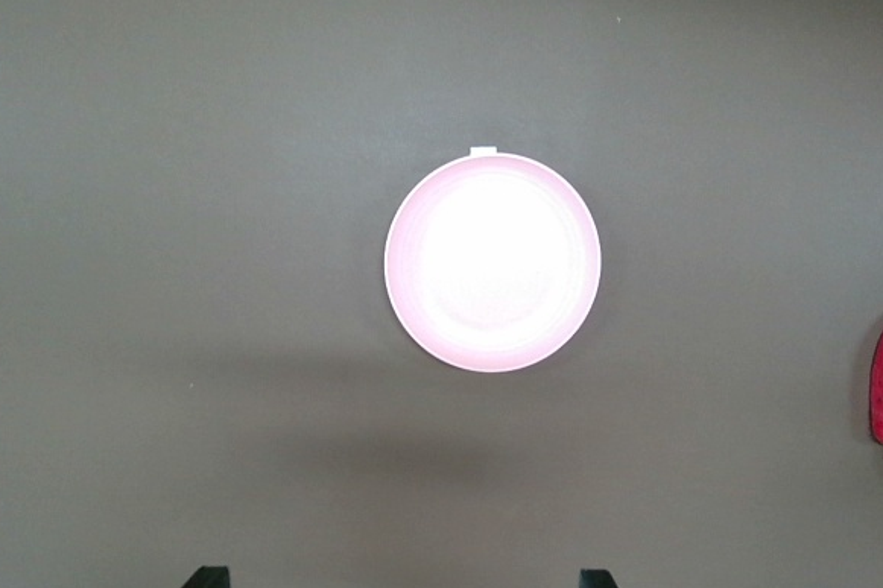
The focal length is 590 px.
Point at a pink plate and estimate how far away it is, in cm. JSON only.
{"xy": [491, 246], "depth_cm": 55.0}
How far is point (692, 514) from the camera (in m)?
0.618
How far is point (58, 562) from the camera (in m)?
0.598
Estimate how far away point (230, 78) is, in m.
0.517
